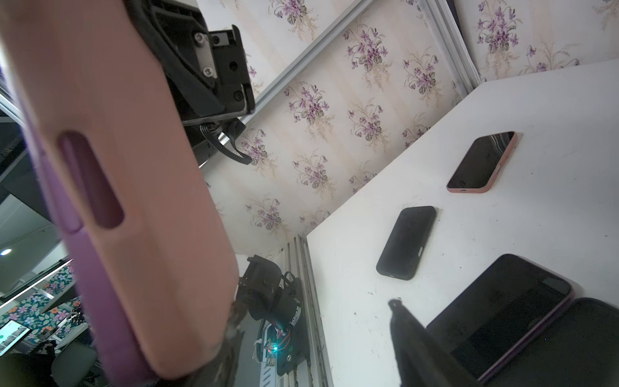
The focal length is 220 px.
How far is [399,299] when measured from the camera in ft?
1.128

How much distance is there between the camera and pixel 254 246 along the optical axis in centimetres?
77.3

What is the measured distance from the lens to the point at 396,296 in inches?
13.85

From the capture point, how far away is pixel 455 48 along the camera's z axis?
649mm

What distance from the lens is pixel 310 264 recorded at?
58.5 cm

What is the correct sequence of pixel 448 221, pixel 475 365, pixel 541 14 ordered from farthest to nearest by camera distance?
1. pixel 541 14
2. pixel 448 221
3. pixel 475 365

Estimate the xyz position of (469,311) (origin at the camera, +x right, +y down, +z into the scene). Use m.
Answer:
(0.193, 0.135, 0.265)

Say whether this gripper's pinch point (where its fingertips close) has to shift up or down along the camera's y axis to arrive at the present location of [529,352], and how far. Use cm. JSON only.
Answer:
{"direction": "down", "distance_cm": 9.5}

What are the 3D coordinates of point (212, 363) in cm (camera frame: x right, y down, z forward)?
(-3.1, 5.0, 6.8)

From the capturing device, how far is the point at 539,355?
0.671 feet

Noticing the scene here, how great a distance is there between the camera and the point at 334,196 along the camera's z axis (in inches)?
29.91

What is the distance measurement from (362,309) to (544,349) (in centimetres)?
22.1

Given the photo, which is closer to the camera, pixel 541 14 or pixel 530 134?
pixel 530 134

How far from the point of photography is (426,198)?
1.520 ft

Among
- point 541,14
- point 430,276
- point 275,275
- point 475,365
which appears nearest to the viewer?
point 475,365

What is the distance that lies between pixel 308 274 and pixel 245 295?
0.622 feet

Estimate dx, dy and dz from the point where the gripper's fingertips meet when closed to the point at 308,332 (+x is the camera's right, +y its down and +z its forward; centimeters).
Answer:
(-0.6, 20.2, 32.4)

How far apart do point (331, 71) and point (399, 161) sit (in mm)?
324

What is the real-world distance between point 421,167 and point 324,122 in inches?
12.32

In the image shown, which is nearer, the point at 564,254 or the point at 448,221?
the point at 564,254

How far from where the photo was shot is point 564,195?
290 mm

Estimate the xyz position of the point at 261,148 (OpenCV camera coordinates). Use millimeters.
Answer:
(-158, -130, 686)

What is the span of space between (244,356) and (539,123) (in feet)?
2.456

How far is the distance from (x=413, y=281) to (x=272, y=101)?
1.864 feet

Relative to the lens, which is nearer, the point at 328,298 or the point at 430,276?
the point at 430,276

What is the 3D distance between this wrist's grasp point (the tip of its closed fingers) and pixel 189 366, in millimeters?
52

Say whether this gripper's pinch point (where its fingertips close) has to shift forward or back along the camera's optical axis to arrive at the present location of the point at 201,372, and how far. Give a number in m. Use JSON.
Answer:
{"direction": "back", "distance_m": 0.032}
